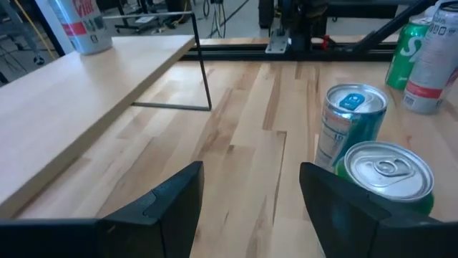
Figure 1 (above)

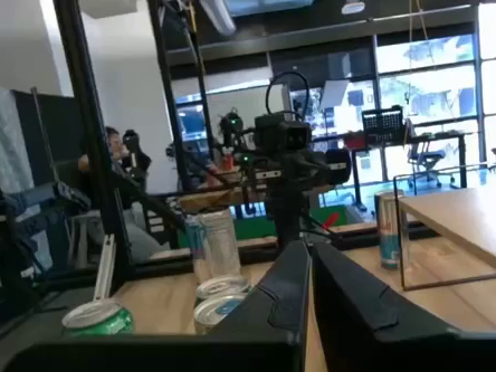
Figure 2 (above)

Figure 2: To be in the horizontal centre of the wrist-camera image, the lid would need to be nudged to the right.
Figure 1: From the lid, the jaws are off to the left as seen in the photo.
